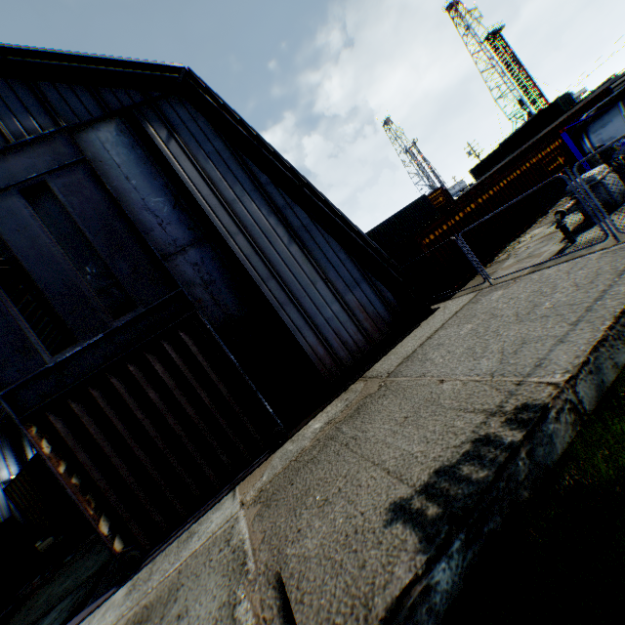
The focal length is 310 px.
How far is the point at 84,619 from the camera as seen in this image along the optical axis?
21.7 ft

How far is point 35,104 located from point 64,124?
2.91ft

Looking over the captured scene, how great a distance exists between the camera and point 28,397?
7.22 metres

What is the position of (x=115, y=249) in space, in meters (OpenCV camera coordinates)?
(-5.25, -1.68, 8.34)

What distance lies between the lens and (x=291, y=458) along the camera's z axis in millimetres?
7207

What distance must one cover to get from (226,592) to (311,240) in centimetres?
864

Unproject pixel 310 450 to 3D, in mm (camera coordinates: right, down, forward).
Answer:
(-54, 3061, 6922)

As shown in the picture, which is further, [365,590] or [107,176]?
[107,176]

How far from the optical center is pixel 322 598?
3.26 metres

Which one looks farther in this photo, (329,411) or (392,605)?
(329,411)

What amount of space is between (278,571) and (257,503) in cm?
220

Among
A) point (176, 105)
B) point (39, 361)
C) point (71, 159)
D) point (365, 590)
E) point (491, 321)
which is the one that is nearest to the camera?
point (365, 590)

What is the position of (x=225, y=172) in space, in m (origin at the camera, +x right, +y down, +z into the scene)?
(-2.75, -4.41, 9.83)

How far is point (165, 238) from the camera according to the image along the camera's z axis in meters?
8.91

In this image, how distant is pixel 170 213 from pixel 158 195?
0.61 metres

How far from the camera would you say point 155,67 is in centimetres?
955

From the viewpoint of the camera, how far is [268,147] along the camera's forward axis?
10.0m

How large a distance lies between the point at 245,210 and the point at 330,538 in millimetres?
8706

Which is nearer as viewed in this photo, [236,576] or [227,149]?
[236,576]

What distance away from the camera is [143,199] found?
8938 mm

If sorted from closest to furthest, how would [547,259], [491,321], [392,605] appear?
[392,605] → [491,321] → [547,259]

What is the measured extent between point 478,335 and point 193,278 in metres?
7.41

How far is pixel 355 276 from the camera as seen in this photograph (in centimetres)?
1041
